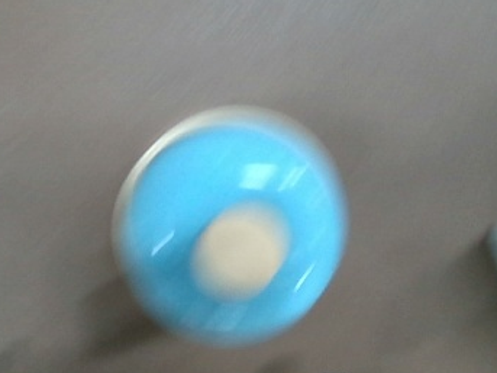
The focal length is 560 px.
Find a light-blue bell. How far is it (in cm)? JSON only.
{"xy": [229, 219], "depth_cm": 12.9}
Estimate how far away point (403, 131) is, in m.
0.166
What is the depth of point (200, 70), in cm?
16.4
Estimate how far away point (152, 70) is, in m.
0.165
